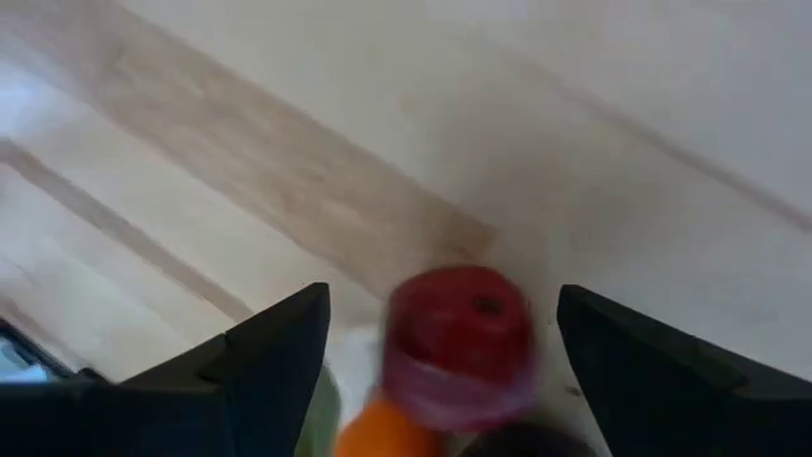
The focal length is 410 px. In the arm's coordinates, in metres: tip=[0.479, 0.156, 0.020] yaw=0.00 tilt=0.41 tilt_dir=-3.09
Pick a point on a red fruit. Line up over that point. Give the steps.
Red fruit: pixel (459, 337)
Where the gripper would land: (453, 290)
Error right in the image ≈ 0.004 m
Error up in the image ≈ -0.009 m
Image right, in the arm's axes = (cos(yaw), sin(yaw)) = (cos(0.00), sin(0.00)) = (1.000, 0.000)
Image up, in the arm's axes = (-sin(yaw), cos(yaw)) = (0.000, 1.000)
Move = error right × image right + error up × image up = 0.004 × (1.000, 0.000) + (-0.009) × (0.000, 1.000) = (0.004, -0.009) m
Goal = tip + move = (0.479, 0.156) + (0.004, -0.009) = (0.483, 0.147) m
Length of the move = √(0.004² + (-0.009)²) = 0.010 m
Lined up to begin with (within 0.02 m)? 0.010 < 0.02, so yes
